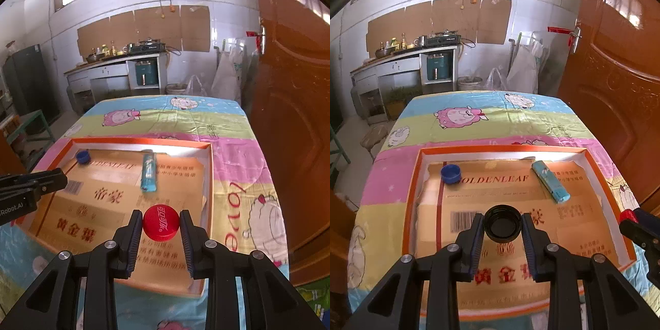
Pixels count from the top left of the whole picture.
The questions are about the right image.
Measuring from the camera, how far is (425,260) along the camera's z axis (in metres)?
0.06

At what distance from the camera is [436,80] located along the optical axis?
4.469 ft

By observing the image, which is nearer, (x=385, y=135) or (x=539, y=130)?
(x=539, y=130)

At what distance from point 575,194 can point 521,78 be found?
1.28 meters

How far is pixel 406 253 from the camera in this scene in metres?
0.13

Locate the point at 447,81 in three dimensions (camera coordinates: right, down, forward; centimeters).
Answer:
(-48.8, -85.3, 138.0)

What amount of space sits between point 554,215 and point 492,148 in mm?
138

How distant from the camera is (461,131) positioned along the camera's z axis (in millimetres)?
324

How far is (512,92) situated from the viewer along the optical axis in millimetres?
505

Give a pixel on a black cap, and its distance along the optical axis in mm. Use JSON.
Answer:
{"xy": [503, 223], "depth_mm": 113}

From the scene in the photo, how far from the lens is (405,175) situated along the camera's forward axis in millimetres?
232

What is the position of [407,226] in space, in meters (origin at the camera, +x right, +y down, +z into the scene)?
(-0.104, 0.069, 0.152)

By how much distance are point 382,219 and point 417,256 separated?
0.08 metres

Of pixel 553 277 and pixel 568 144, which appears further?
pixel 568 144

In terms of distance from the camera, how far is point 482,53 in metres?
1.51

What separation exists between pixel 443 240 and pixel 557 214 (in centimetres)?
15.7

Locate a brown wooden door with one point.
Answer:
(632,88)

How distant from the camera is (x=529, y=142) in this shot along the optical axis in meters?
0.32

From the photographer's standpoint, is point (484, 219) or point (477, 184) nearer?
point (484, 219)
